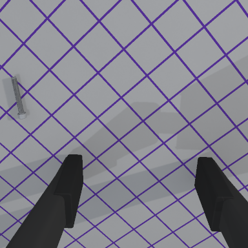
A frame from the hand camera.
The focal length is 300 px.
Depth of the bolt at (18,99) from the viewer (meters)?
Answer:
0.158 meters
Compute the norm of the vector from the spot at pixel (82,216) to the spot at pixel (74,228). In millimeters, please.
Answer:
12 millimeters
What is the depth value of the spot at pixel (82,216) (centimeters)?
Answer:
19.1 centimeters
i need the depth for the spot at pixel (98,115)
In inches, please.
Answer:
6.4 inches
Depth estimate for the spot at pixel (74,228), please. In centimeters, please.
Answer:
19.5 centimeters
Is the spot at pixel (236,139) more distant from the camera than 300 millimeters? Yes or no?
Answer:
no
